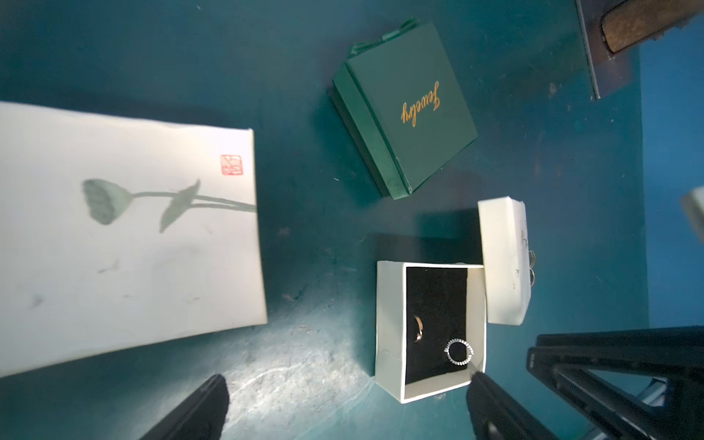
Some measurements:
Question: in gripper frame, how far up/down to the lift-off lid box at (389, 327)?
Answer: 0.043 m down

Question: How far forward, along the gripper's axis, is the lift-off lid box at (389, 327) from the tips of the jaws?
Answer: About 0.062 m

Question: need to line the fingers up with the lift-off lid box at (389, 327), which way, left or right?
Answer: Right

